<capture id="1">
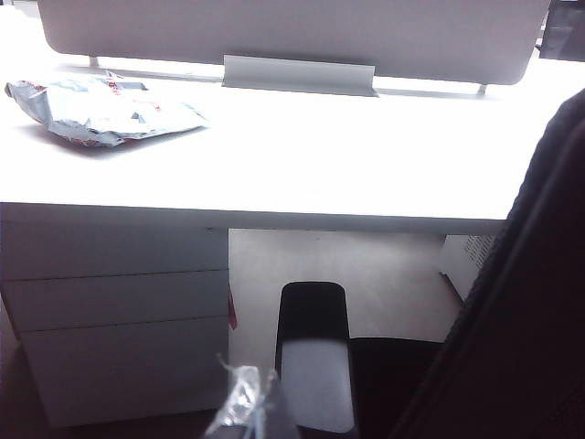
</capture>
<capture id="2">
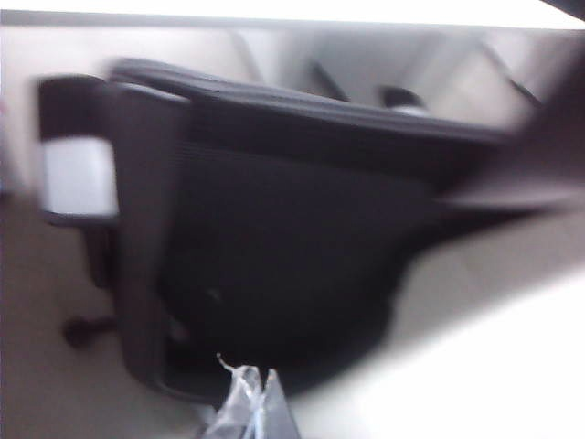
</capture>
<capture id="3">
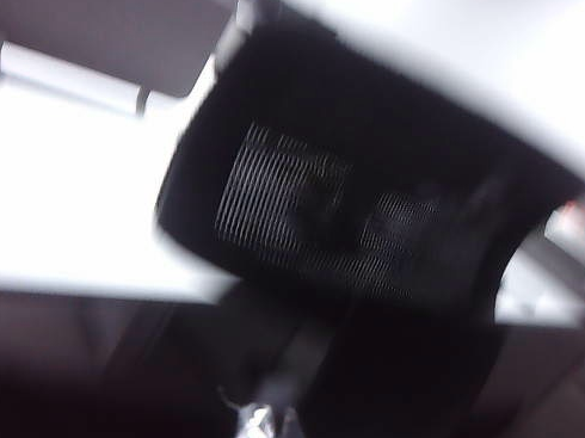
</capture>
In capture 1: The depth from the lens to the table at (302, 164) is 61.2 cm.
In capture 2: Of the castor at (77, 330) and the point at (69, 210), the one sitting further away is the castor at (77, 330).
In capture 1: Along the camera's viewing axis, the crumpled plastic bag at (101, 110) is 64.5 cm out.
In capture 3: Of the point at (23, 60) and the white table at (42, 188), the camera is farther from the point at (23, 60).
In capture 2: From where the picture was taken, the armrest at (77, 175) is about 50.2 cm away.
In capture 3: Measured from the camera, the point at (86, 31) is 120.5 cm away.
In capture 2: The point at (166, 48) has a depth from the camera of 149.5 cm.
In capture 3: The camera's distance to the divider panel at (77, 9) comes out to 116.6 cm.
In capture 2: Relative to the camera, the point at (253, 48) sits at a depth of 158.5 cm.
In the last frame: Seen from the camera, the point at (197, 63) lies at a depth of 137.6 cm.
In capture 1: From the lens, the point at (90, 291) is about 81.6 cm away.
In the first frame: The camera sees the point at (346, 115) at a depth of 86.5 cm.
